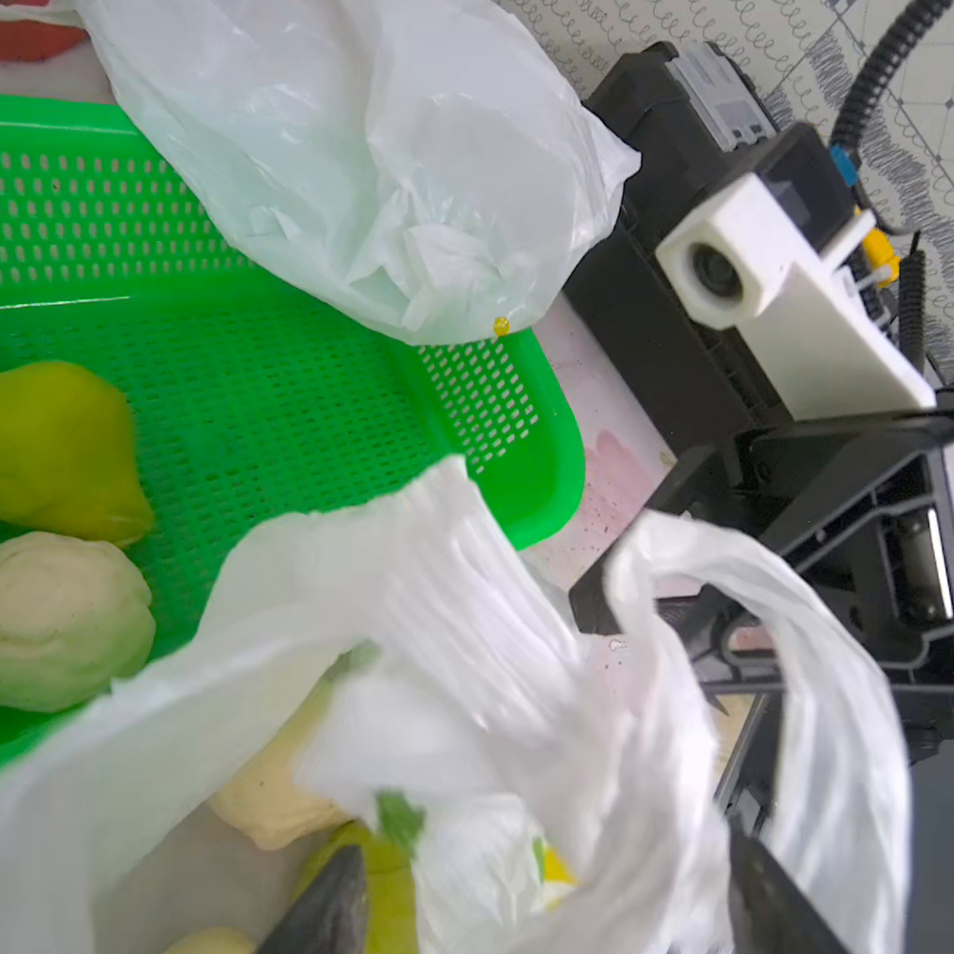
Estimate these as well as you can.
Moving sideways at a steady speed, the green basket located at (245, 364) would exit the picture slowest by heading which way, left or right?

right

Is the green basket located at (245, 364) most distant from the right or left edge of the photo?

right

